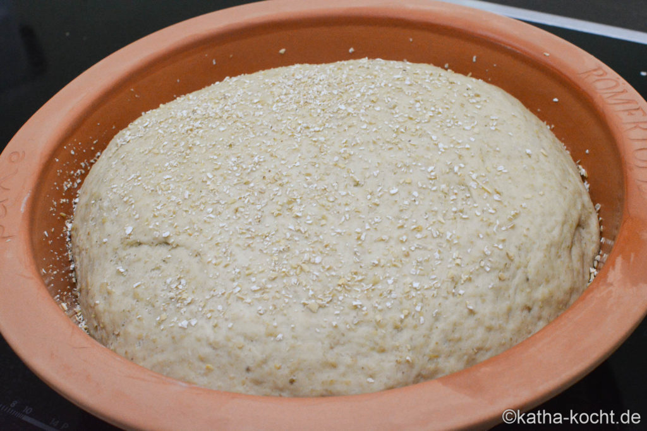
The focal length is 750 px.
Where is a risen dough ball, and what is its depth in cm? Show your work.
Pixel: (332, 230)
Edge pixels: (76, 249), (592, 211)
Size in pixels = sqrt((592 - 76)^2 + (249 - 211)^2) = 517 px
Real size: about 25.5 cm
Depth = focal length * real size / size in pixels = 750 * 25.5 / 517 = 37.0 cm
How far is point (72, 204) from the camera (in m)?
0.435
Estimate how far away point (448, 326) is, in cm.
34.9
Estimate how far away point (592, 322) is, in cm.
32.8
